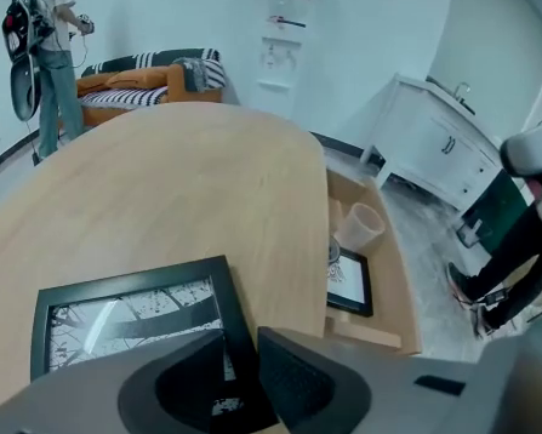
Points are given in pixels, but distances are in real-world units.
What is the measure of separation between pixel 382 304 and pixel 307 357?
0.826 feet

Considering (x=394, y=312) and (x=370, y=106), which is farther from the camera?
(x=370, y=106)

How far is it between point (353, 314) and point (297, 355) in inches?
9.14

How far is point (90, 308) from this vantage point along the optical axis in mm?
76

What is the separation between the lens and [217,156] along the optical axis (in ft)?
0.81

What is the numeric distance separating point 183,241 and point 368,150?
5.888 ft

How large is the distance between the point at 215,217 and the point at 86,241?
12.3 cm

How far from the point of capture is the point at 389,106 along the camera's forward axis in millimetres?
1261

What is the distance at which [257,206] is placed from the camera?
0.624ft

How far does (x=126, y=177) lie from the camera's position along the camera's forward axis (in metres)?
0.18

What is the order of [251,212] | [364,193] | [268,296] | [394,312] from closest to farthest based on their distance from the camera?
[268,296] → [251,212] → [394,312] → [364,193]

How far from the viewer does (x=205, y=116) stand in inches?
14.75

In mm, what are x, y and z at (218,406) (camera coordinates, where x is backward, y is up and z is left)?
(-72, -114, 27)

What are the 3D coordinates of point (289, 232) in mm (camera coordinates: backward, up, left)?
(-174, -14, -17)

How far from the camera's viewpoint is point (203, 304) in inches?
4.01

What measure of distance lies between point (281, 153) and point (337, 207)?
8.16 inches

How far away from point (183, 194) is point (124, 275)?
0.343 ft

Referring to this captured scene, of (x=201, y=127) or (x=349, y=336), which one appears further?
(x=201, y=127)

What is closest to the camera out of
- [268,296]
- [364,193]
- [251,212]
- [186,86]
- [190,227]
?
[268,296]

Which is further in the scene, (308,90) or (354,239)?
(308,90)

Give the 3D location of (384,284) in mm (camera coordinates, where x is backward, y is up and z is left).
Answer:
(-259, -99, -183)

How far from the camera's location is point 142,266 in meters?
0.11

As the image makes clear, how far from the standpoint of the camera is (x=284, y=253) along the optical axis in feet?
0.51
